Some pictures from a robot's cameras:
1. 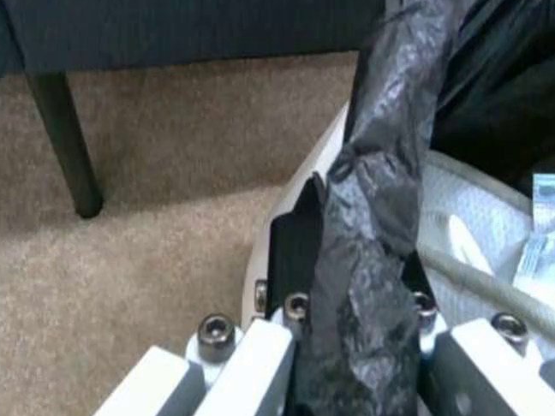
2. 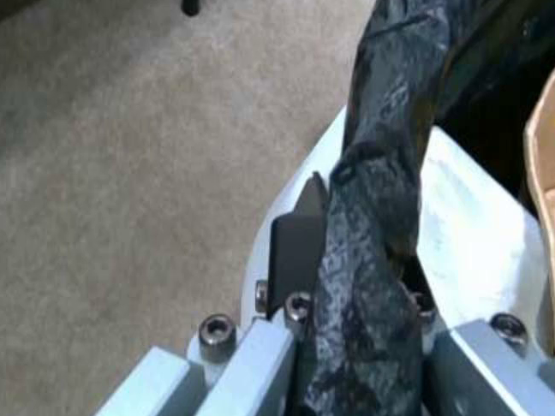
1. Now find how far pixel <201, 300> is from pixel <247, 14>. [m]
In the real scene, pixel <247, 14> and pixel <201, 300> are separated by 0.331 m, point to point.
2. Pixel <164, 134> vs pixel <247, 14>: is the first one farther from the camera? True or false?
False
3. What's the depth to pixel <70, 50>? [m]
In this image, the depth of pixel <70, 50> is roughly 0.519 m.
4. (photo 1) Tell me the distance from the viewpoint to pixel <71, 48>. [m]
From where the picture was taken, pixel <71, 48> is about 0.242 m away.
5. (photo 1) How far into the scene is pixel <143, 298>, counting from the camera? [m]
Relative to the camera, pixel <143, 298> sits at a depth of 0.405 m.
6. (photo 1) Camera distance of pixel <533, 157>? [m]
The depth of pixel <533, 157> is 0.212 m.
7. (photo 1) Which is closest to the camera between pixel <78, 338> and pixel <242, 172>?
Of pixel <78, 338> and pixel <242, 172>, nearest the camera position is pixel <78, 338>.
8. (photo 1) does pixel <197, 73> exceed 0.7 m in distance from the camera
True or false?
False
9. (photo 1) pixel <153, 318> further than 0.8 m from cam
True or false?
False
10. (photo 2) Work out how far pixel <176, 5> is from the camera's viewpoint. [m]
The camera's distance to pixel <176, 5> comes out to 0.585 m.
